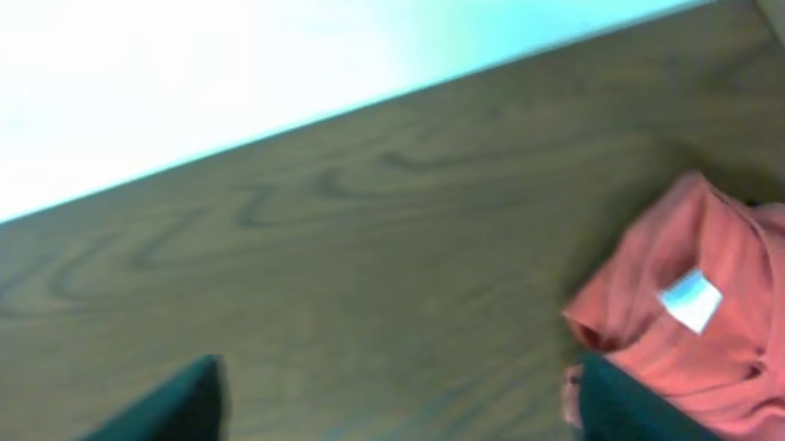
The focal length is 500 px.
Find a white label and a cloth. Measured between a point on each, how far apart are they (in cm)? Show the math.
White label: pixel (691, 297), depth ≈ 32.4 cm
Cloth: pixel (781, 376), depth ≈ 30.9 cm
Difference across the image ≈ 6.7 cm
Depth difference = 32.4 - 30.9 = 1.5 cm
Total distance = √(difference across the image² + depth difference²) = √(6.7² + 1.5²) = 6.9 cm
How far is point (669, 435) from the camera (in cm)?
6.3
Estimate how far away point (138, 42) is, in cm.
41.5
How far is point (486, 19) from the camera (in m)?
0.470
